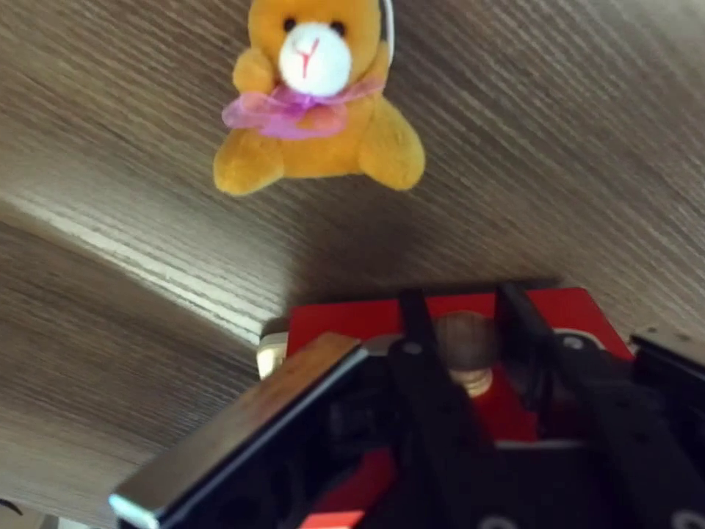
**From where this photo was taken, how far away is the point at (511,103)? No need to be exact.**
Maybe 18 centimeters.

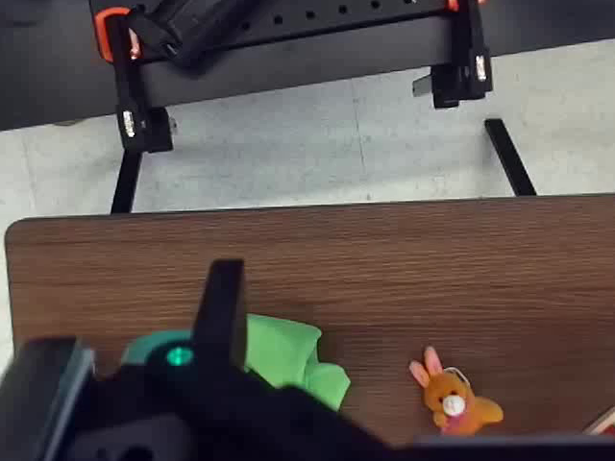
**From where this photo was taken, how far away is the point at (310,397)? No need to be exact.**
Maybe 10 centimeters.

